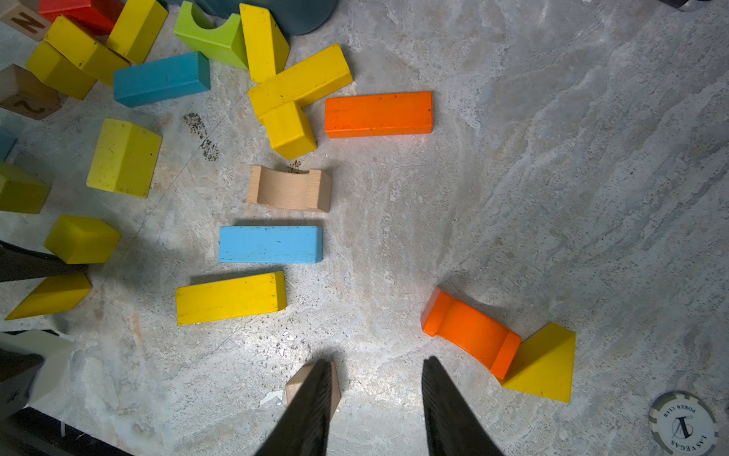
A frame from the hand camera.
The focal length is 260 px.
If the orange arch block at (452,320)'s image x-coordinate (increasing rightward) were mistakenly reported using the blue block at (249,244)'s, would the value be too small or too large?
too small
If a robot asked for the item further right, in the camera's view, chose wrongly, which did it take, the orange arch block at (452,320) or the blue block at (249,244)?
the blue block
